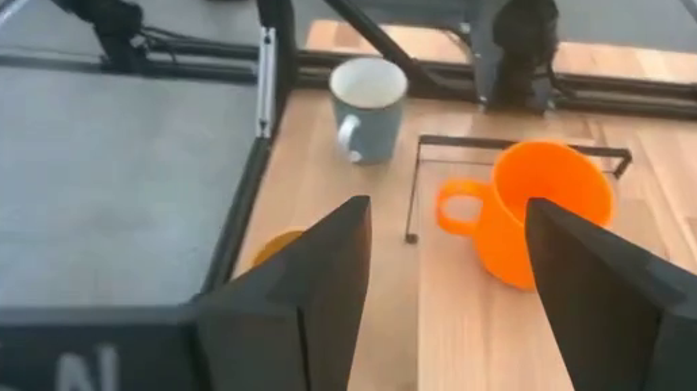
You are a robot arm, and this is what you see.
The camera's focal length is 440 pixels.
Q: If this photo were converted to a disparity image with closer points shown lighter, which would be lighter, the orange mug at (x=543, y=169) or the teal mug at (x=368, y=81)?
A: the orange mug
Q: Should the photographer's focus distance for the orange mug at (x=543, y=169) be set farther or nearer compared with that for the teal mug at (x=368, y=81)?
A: nearer
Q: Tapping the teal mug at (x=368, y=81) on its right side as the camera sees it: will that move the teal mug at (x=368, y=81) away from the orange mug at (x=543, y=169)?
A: yes
